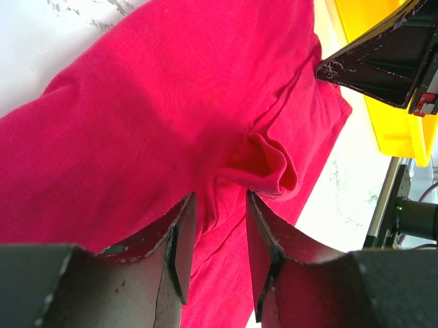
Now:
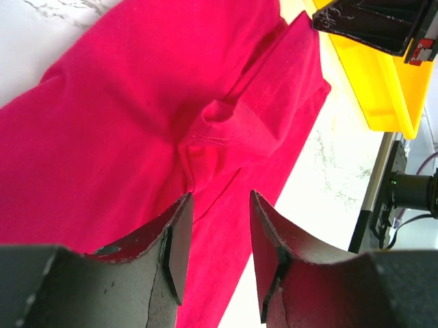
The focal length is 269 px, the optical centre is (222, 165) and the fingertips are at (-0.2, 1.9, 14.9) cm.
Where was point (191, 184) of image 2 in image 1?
[213, 215]
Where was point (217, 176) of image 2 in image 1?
[237, 207]
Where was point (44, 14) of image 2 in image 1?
[56, 7]
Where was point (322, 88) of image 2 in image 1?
[343, 110]
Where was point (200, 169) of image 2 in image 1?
[223, 200]
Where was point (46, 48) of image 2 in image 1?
[56, 50]
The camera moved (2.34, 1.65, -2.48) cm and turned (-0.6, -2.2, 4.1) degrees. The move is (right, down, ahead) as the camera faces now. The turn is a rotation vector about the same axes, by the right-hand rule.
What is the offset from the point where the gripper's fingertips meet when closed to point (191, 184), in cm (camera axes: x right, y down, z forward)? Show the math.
Same point in image 1: (213, 215)
Lens distortion: small
Corrected for the turn = (213, 215) rotated by (0.6, 2.2, -4.1) degrees = (227, 212)
Parallax in x = 227 - 191 = 36 px
Pixels from centre = 227 - 222 = 5 px
Depth = (focal length · move right - pixels from centre · move ahead) / parallax = (269 · 2.34 - 5 · (-2.48)) / 36 = (629.46 - (-12.4)) / 36 = 641.86 / 36 = 17.8 cm
Right of the camera = (x - centre x) · depth / focal length = (191 - 222) · 17.8 / 269 = -2.1 cm
Down from the camera = (y - centre y) · depth / focal length = (184 - 165) · 17.8 / 269 = 1.3 cm
Offset = (right, down, depth) - fingertips = (-2.1, 1.3, 17.8) - (-0.2, 1.9, 14.9) = (-1.9, -0.6, 2.9) cm
Between the fingers? no
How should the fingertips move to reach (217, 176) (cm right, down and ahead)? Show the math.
Same point in image 1: (237, 207)
Lens distortion: small
Corrected for the turn = (237, 207) rotated by (0.6, 2.2, -4.1) degrees = (250, 203)
Parallax in x = 250 - 217 = 33 px
Pixels from centre = 250 - 222 = 28 px
Depth = (focal length · move right - pixels from centre · move ahead) / parallax = (269 · 2.34 - 28 · (-2.48)) / 33 = (629.46 - (-69.44)) / 33 = 698.9 / 33 = 21.2 cm
Right of the camera = (x - centre x) · depth / focal length = (217 - 222) · 21.2 / 269 = -0.4 cm
Down from the camera = (y - centre y) · depth / focal length = (176 - 165) · 21.2 / 269 = 0.9 cm
Offset = (right, down, depth) - fingertips = (-0.4, 0.9, 21.2) - (-0.2, 1.9, 14.9) = (-0.2, -1.0, 6.3) cm
Between the fingers? no
